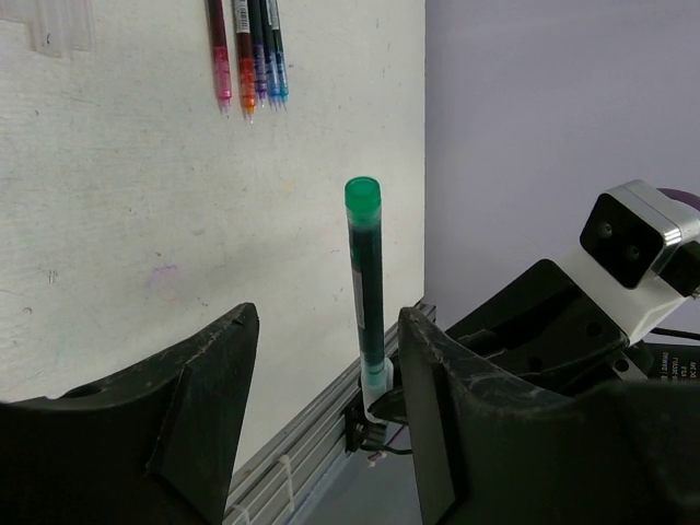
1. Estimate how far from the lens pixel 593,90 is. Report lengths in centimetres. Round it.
66 centimetres
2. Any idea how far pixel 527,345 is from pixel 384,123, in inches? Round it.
18 inches
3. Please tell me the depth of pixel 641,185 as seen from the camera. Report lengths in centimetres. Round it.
21 centimetres
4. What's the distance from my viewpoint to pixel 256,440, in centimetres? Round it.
39 centimetres
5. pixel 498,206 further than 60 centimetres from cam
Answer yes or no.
Yes
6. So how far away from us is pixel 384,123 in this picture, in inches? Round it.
23 inches
